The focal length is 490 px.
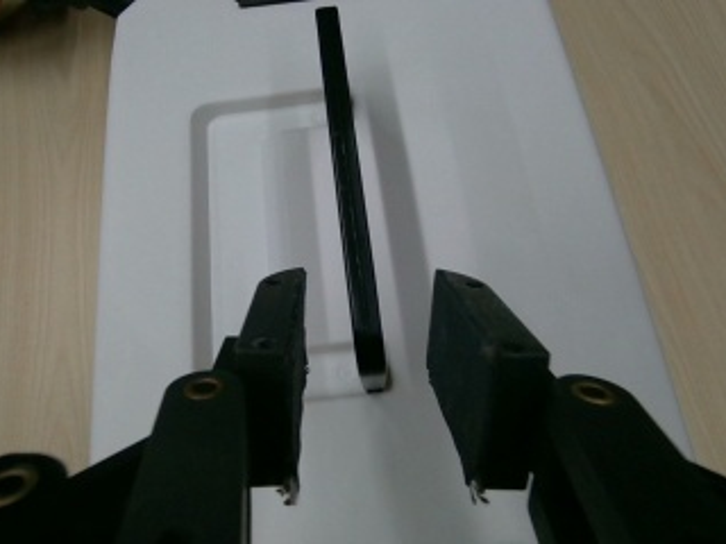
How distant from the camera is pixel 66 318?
29.7 cm

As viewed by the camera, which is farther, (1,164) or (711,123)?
(711,123)

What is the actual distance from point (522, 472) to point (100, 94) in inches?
15.17

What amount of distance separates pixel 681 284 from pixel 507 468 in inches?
11.73

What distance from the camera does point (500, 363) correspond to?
0.239 ft

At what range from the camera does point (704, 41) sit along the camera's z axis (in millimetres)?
377

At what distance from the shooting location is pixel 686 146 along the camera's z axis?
351 mm

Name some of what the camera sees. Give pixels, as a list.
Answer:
- raised black handle (348,205)

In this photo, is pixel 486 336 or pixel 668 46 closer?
pixel 486 336

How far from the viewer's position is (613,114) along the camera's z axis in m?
0.35

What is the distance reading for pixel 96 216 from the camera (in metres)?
0.32

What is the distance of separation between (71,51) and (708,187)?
1.528 feet

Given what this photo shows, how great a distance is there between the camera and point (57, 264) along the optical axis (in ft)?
1.01

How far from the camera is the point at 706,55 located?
0.37m

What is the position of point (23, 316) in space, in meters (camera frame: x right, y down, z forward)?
(-0.217, 0.028, 0.296)

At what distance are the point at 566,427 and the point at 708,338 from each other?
0.30 metres

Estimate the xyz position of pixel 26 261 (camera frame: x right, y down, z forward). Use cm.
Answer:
(-22.3, -0.7, 30.7)

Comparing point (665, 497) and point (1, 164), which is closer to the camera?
point (665, 497)
